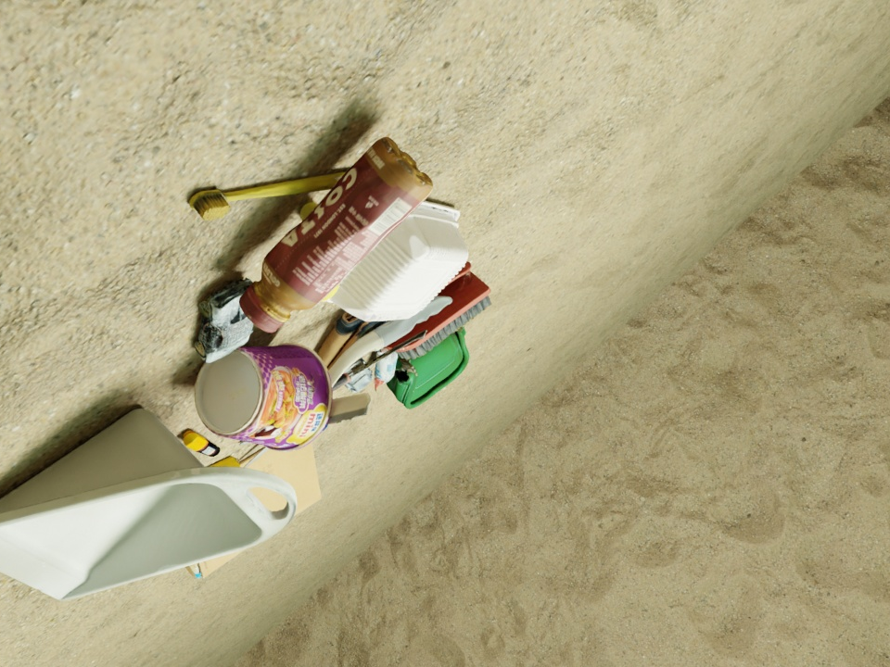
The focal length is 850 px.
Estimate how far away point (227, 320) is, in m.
0.719
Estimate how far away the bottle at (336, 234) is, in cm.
66.1
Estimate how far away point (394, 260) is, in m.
0.835
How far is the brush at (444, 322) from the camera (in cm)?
106.7
